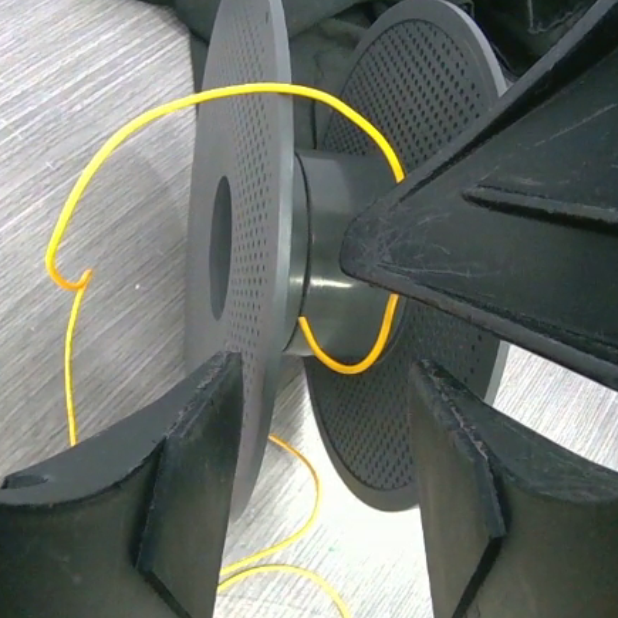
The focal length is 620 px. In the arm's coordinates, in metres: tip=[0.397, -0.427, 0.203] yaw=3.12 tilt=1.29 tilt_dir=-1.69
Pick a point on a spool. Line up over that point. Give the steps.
Spool: at (282, 195)
Going straight down, the gripper lands at: (214, 465)
Gap right in the picture ≈ -0.012 m, after correcting for the viewing angle (in raw pixels, the point is right of the landing spot)
Gap up in the picture ≈ 0.046 m
Picture right, in the arm's axes = (cos(yaw), sin(yaw)) = (cos(3.12), sin(3.12)) = (-1.000, 0.022)
Picture up, in the arm's axes = (-sin(yaw), cos(yaw)) = (-0.022, -1.000)
Move = gap right × picture right + gap up × picture up = -0.012 × (-1.000, 0.022) + 0.046 × (-0.022, -1.000) = (0.011, -0.046) m
Goal = tip + move = (0.397, -0.427) + (0.011, -0.046) = (0.408, -0.473) m
Length of the move = √(0.011² + (-0.046)²) = 0.047 m
Already lined up (within 0.02 m)? 0.047 ≥ 0.02, so no
